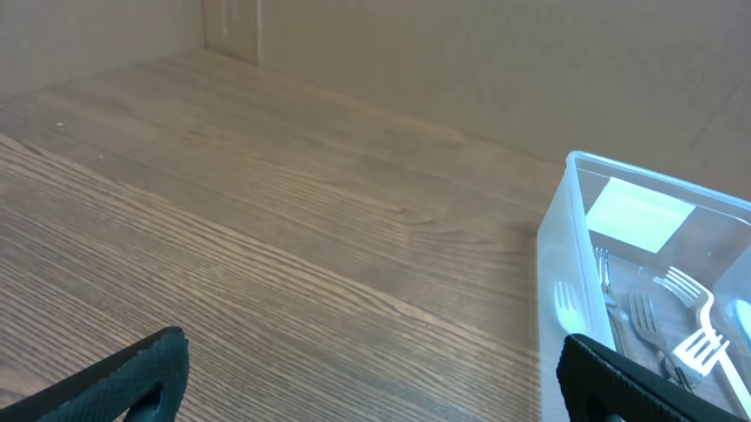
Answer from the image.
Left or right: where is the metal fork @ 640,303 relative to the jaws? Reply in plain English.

The metal fork @ 640,303 is positioned to the gripper's right.

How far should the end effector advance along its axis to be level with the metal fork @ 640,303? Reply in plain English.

The fingertips would draw even with the metal fork @ 640,303 after a forward move of 21.8 centimetres.

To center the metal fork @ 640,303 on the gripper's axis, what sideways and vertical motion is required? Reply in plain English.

The alignment correction needed for the metal fork @ 640,303 in the gripper's own frame is 25.3 centimetres to the right and 16.6 centimetres down.

